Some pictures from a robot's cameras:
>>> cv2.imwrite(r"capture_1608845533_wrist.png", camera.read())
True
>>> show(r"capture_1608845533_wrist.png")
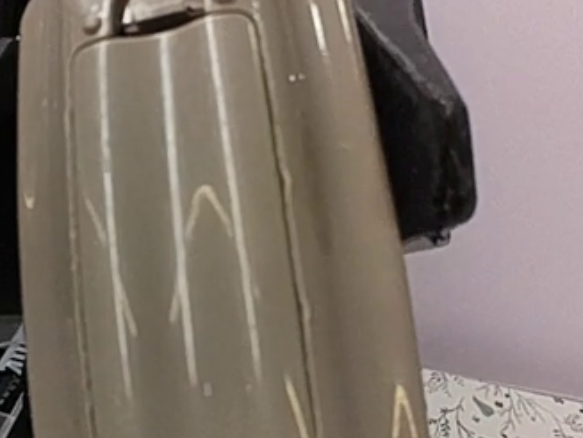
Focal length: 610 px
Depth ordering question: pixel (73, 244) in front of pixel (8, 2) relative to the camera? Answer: Yes
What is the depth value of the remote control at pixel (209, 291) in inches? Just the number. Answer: 2.4
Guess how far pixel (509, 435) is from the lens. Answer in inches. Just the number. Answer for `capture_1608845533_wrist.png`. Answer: 24.4
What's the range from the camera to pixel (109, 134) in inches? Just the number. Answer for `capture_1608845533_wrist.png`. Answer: 2.6
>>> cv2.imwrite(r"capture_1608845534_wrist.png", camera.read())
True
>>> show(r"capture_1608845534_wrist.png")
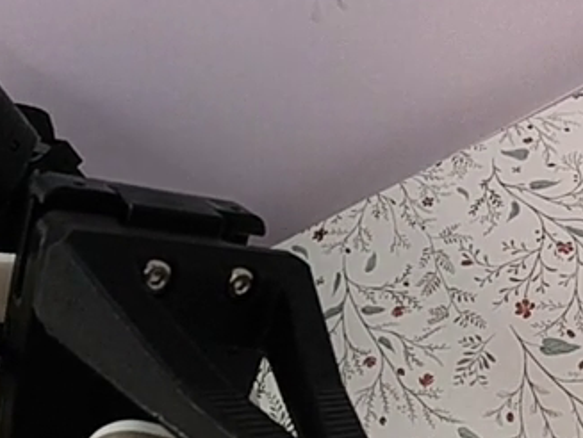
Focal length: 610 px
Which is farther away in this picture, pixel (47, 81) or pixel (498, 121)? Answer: pixel (498, 121)
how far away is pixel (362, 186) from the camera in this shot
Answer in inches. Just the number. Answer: 28.8
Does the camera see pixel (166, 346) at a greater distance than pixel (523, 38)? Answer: No
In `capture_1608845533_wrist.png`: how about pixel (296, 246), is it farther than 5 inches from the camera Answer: No
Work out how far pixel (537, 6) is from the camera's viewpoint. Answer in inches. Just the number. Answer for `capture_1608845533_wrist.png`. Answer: 22.1
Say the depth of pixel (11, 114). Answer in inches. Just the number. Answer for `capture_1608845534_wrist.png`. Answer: 7.5
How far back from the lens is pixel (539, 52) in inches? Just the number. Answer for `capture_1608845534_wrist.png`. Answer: 27.5
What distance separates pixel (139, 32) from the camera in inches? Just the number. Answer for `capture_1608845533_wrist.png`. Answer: 2.7
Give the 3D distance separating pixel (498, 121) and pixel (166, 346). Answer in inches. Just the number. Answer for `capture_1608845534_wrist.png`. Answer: 27.9
